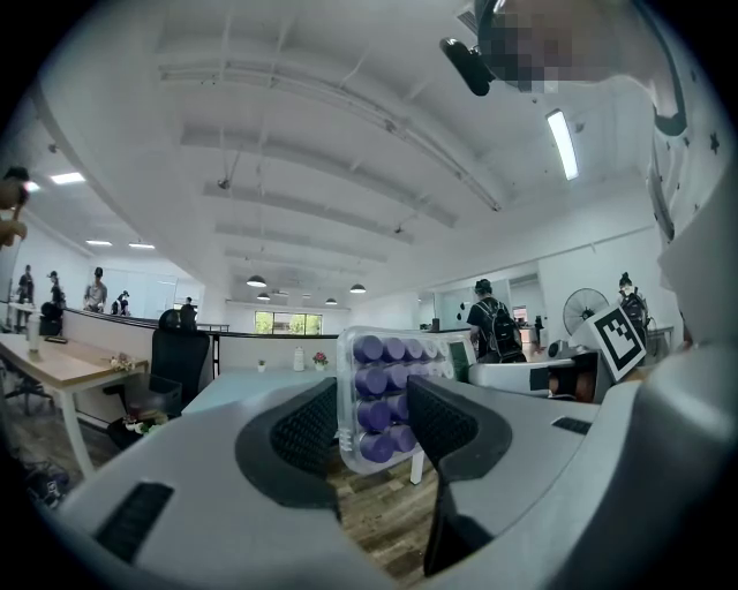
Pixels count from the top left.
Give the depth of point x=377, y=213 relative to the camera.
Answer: roughly 13.2 ft
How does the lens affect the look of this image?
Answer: The wide fisheye lens bends straight lines into curves and leaves the corners dark.
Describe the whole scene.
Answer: A gripper with dark textured pads holds a clear plastic package of purple cylindrical items in a large white room. Around it are desks, a black office chair and several people, some wearing backpacks. Lamps hang from the ceiling, and there is a window at the far end.
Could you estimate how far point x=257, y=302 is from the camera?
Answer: roughly 19.0 ft
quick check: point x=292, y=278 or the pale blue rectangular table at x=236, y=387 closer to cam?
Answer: the pale blue rectangular table at x=236, y=387
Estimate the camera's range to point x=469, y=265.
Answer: roughly 12.1 ft
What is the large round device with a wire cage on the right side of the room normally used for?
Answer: It is a fan, normally used to move air and cool a room.
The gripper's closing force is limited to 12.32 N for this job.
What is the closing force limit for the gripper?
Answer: 12.32 N
